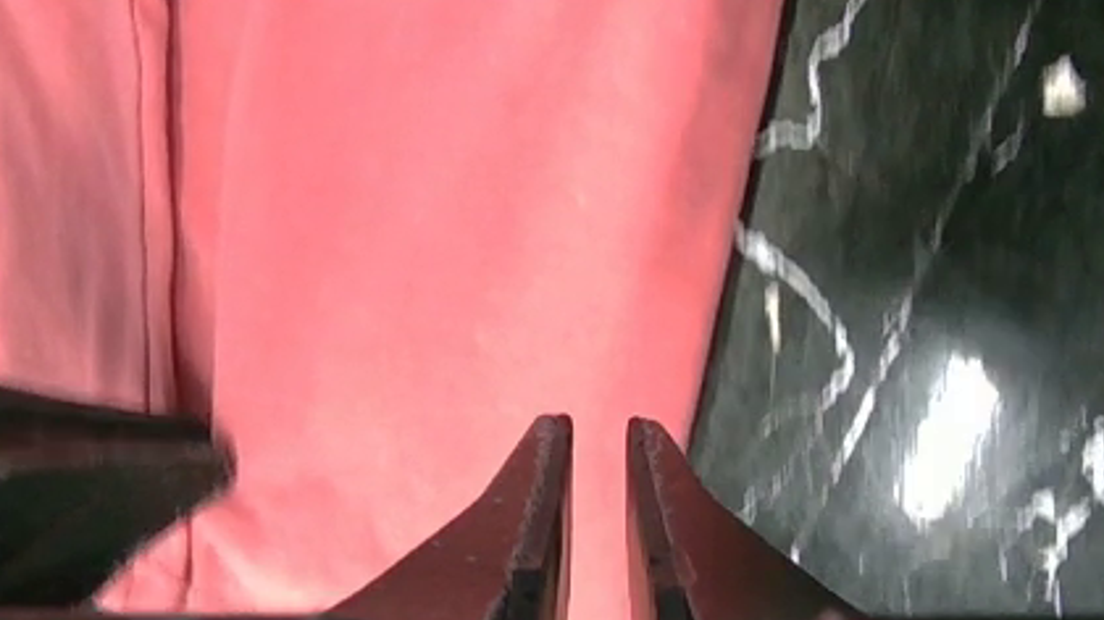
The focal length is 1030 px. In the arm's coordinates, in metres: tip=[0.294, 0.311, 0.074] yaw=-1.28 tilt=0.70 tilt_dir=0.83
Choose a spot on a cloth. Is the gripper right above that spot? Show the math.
Cloth: pixel (285, 32)
Going straight down, the gripper lands at: (720, 327)
Offset right in the picture ≈ -0.096 m
Offset up in the picture ≈ 0.056 m
Picture right, in the arm's axes = (cos(yaw), sin(yaw)) = (cos(-1.28), sin(-1.28)) = (0.287, -0.958)
Picture up, in the arm's axes = (-sin(yaw), cos(yaw)) = (0.958, 0.287)
Move = offset right × picture right + offset up × picture up = -0.096 × (0.287, -0.958) + 0.056 × (0.958, 0.287) = (0.026, 0.108) m
Target = tip + move = (0.294, 0.311) + (0.026, 0.108) = (0.320, 0.419) m
Length of the move = √(0.026² + 0.108²) = 0.111 m
Lined up (within 0.02 m)? 0.111 ≥ 0.02, so no
